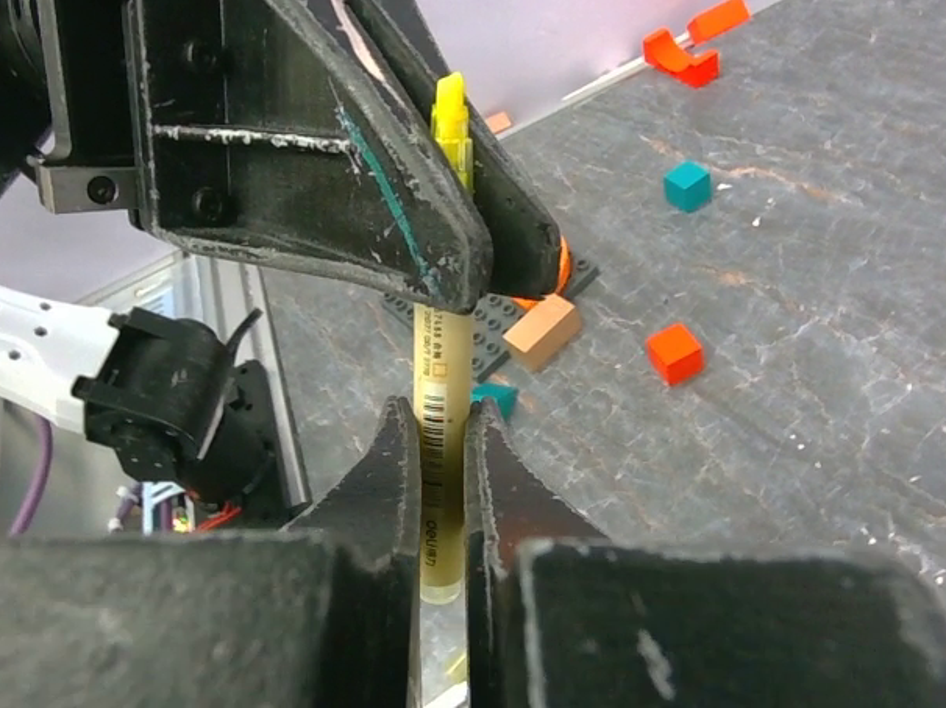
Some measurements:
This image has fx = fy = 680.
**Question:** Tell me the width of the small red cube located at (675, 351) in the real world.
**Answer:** Close to 1.3 inches.

